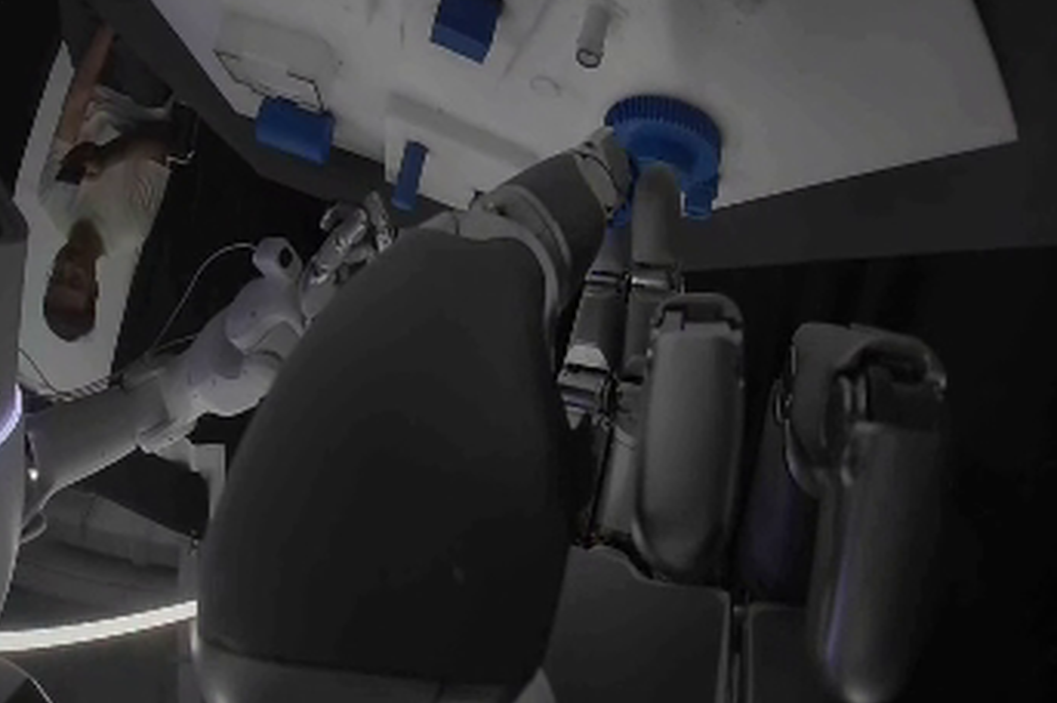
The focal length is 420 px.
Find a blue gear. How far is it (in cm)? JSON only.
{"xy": [654, 127], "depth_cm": 15.8}
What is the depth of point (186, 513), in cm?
127.8
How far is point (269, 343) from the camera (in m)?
0.377
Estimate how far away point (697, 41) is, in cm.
11.9
